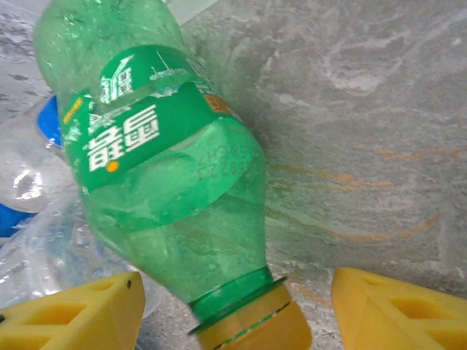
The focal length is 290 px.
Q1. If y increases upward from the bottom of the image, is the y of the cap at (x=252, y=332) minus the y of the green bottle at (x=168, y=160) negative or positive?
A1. Negative.

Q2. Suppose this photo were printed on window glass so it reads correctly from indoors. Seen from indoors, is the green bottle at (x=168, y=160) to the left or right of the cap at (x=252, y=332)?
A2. Left.

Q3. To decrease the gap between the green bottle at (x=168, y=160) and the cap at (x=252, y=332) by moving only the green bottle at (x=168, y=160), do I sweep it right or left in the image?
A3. Right.

